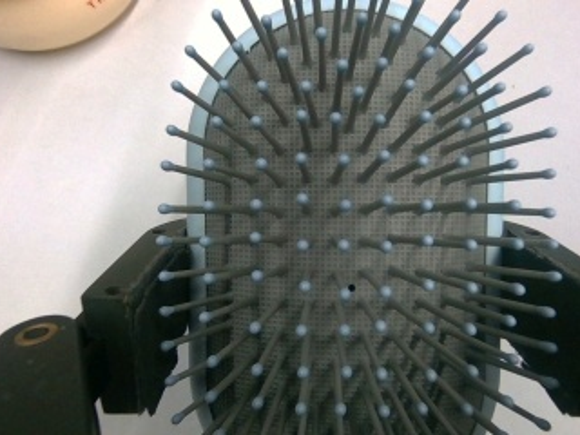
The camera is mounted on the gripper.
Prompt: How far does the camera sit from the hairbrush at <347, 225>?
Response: 3 in.

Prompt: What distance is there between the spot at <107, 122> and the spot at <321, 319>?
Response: 6 in.

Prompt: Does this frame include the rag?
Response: No.

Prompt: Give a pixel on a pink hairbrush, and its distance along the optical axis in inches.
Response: Not in frame.

